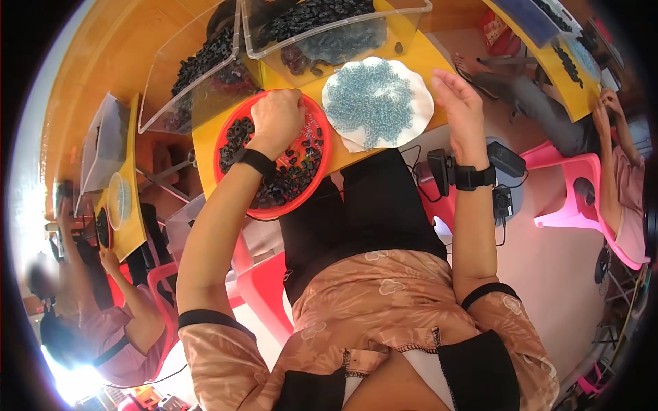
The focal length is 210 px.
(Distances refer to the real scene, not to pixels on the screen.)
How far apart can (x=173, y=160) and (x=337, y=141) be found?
113.0 cm

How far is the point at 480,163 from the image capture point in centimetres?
22.1

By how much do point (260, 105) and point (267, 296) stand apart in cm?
36.5

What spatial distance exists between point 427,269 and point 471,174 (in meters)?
0.17

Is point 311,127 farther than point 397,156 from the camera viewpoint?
No

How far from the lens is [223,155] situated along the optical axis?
368mm

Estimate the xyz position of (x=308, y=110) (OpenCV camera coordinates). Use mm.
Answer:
(-48, -178, 355)

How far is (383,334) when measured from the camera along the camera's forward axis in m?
0.20

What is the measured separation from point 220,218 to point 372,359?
0.23m

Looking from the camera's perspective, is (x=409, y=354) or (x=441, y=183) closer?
(x=409, y=354)

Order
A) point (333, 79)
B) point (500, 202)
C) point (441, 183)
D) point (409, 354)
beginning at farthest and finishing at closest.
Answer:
point (500, 202), point (333, 79), point (441, 183), point (409, 354)

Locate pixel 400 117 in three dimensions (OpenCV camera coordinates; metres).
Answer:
(0.108, -0.151, 0.316)

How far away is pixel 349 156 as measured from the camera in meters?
0.36

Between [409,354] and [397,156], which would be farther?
[397,156]

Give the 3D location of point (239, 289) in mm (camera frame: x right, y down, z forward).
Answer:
(-203, 172, 399)

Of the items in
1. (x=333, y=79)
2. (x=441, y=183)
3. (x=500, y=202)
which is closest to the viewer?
(x=441, y=183)

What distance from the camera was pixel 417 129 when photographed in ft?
1.02

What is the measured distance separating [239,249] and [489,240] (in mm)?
711

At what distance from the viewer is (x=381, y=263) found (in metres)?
0.32

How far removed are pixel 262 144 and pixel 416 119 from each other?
0.806 feet

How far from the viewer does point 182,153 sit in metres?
0.99

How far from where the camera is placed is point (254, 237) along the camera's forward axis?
905 millimetres

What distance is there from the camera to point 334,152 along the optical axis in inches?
14.70
